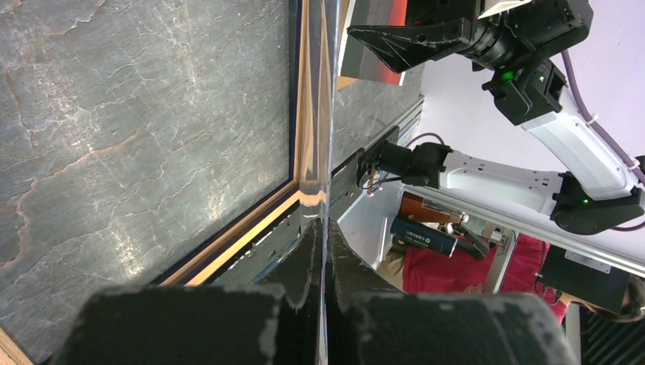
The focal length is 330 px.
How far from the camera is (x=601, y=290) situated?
38.03 inches

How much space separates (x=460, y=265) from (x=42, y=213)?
1.571 meters

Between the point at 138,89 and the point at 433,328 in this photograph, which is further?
the point at 138,89

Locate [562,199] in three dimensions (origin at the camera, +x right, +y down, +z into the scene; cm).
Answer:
(37.6, 2.5, 52.4)

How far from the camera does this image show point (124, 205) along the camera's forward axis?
0.248 metres

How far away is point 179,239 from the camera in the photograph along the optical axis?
0.309 meters

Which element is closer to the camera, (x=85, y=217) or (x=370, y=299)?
(x=370, y=299)

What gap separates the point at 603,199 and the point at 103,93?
617 mm

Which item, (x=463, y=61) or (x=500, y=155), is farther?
(x=500, y=155)

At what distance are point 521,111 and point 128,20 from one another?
427 mm

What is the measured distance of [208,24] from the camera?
0.843 feet

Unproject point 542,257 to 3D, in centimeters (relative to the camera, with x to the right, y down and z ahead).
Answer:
(69.9, 23.8, 106.3)

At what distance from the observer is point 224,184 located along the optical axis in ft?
1.107

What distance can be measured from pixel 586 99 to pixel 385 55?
0.623m

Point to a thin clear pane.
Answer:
(327, 114)

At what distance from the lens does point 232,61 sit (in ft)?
0.954

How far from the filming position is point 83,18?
0.187 meters

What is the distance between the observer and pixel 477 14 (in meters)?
0.326
